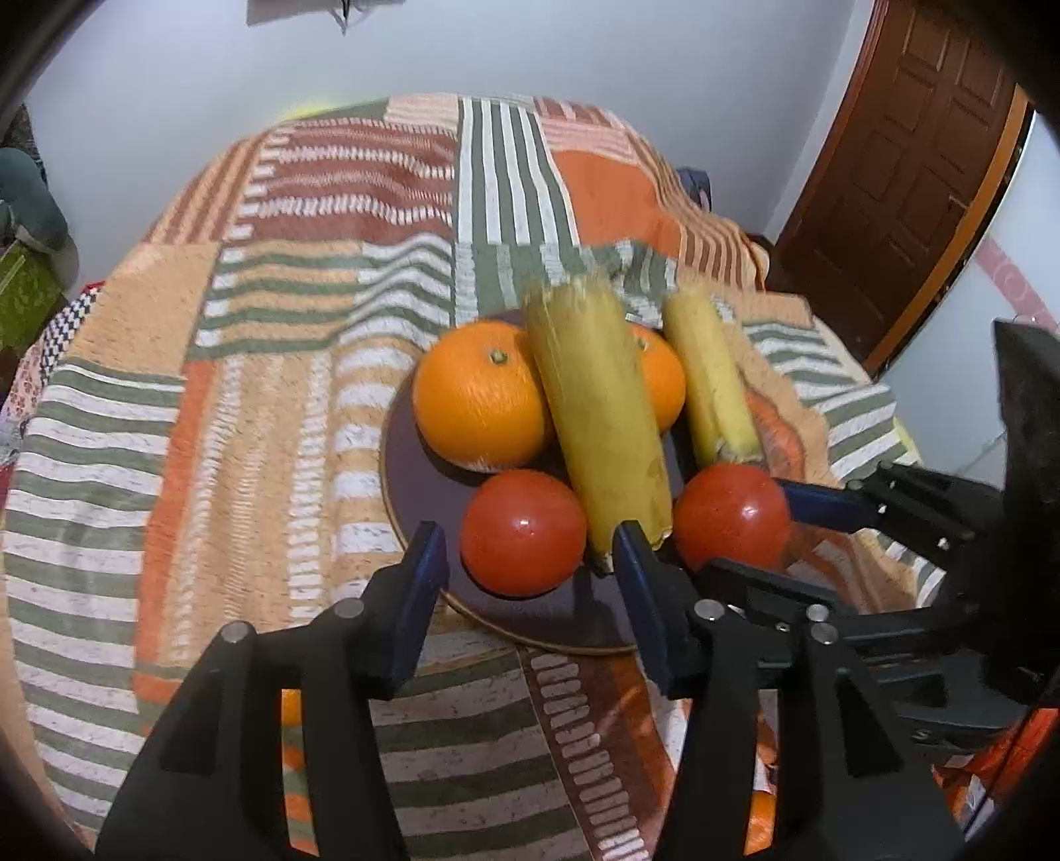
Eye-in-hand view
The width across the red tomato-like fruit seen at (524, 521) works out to 4cm.
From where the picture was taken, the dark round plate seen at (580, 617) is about 15cm away.
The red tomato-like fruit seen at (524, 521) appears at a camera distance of 13cm.
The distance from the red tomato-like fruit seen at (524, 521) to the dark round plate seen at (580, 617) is 5cm.
